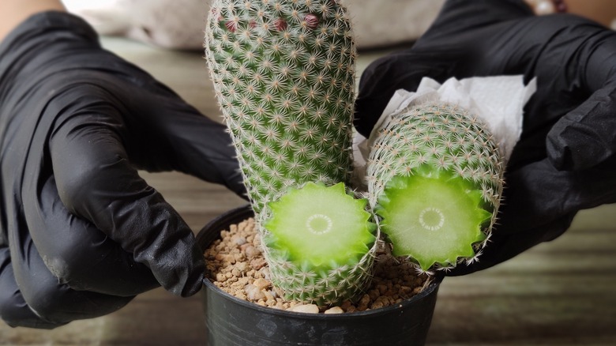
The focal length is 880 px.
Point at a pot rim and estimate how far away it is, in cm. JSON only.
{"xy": [249, 213], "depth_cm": 35.8}
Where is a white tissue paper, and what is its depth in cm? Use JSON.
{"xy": [469, 97], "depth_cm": 34.9}
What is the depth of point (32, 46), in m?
0.427
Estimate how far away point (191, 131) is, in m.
0.394
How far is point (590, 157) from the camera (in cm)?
31.1
